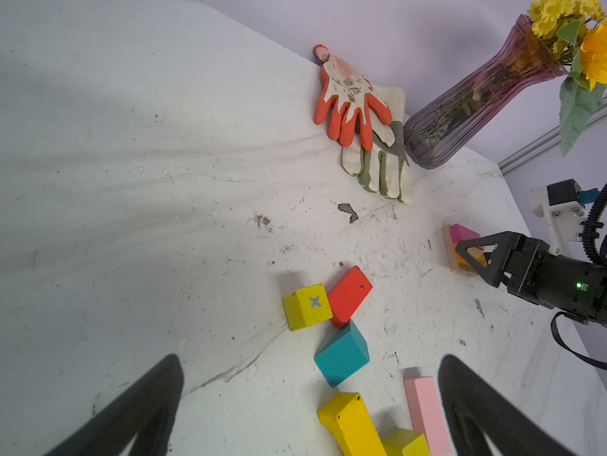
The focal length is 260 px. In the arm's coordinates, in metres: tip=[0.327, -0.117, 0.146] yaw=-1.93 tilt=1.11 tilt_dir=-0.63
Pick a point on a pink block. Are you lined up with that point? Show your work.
Pink block: pixel (424, 406)
Going straight down, the gripper lands at: (225, 389)
Error right in the picture ~ 0.193 m
Error up in the picture ~ -0.012 m
Picture right, in the arm's axes = (cos(yaw), sin(yaw)) = (cos(-1.93), sin(-1.93)) = (-0.352, -0.936)
Picture up, in the arm's axes = (-sin(yaw), cos(yaw)) = (0.936, -0.352)
Move = error right * picture right + error up * picture up = 0.193 * (-0.352, -0.936) + (-0.012) * (0.936, -0.352) = (-0.079, -0.176) m
New position = tip + move = (0.327, -0.117) + (-0.079, -0.176) = (0.248, -0.293) m
Length of the move = sqrt((-0.079)**2 + (-0.176)**2) = 0.193 m
Lined up (within 0.02 m)? 0.193 >= 0.02, so no
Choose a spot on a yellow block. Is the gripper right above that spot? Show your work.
Yellow block: pixel (343, 415)
Going straight down, the gripper lands at: (225, 389)
Error right in the picture ~ 0.084 m
Error up in the picture ~ -0.016 m
Picture right, in the arm's axes = (cos(yaw), sin(yaw)) = (cos(-1.93), sin(-1.93)) = (-0.352, -0.936)
Picture up, in the arm's axes = (-sin(yaw), cos(yaw)) = (0.936, -0.352)
Move = error right * picture right + error up * picture up = 0.084 * (-0.352, -0.936) + (-0.016) * (0.936, -0.352) = (-0.045, -0.073) m
New position = tip + move = (0.327, -0.117) + (-0.045, -0.073) = (0.282, -0.190) m
Length of the move = sqrt((-0.045)**2 + (-0.073)**2) = 0.086 m
Lined up (within 0.02 m)? 0.086 >= 0.02, so no
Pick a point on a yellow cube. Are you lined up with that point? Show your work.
Yellow cube: pixel (308, 309)
Going straight down, the gripper lands at: (225, 389)
Error right in the picture ~ 0.051 m
Error up in the picture ~ 0.052 m
Picture right, in the arm's axes = (cos(yaw), sin(yaw)) = (cos(-1.93), sin(-1.93)) = (-0.352, -0.936)
Picture up, in the arm's axes = (-sin(yaw), cos(yaw)) = (0.936, -0.352)
Move = error right * picture right + error up * picture up = 0.051 * (-0.352, -0.936) + 0.052 * (0.936, -0.352) = (0.031, -0.066) m
New position = tip + move = (0.327, -0.117) + (0.031, -0.066) = (0.358, -0.183) m
Length of the move = sqrt(0.031**2 + (-0.066)**2) = 0.073 m
Lined up (within 0.02 m)? 0.073 >= 0.02, so no
